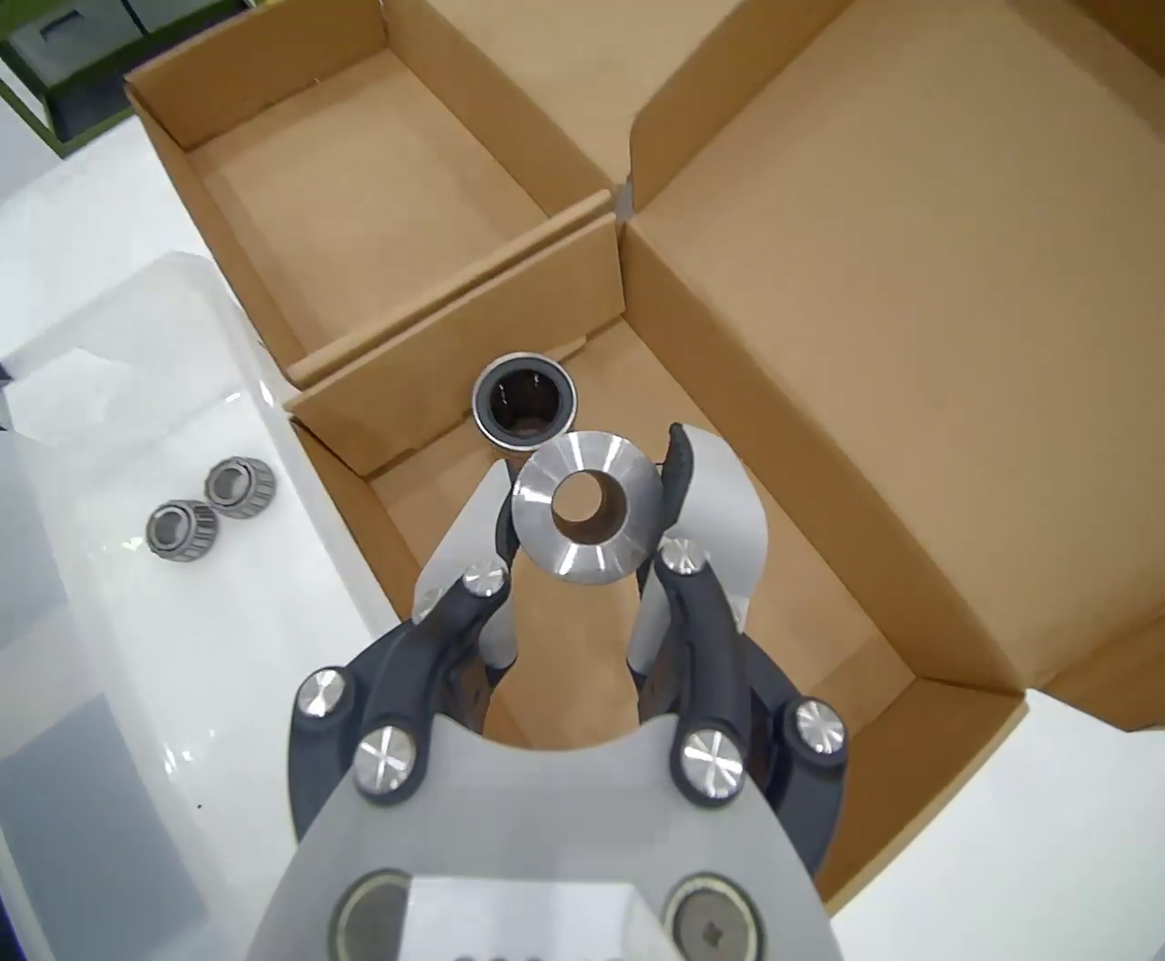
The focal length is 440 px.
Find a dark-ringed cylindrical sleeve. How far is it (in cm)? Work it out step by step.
Pixel: (525, 400)
Endpoints: (478, 428), (567, 373)
Span in the image = sqrt((567 - 478)^2 + (428 - 373)^2) = 105 px
Real span: about 5.1 cm
Distance = focal length * real span / span in the image = 440 * 5.1 / 105 = 21.4 cm
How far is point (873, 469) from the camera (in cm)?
20.0
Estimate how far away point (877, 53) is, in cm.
18.2
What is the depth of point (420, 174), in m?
0.332
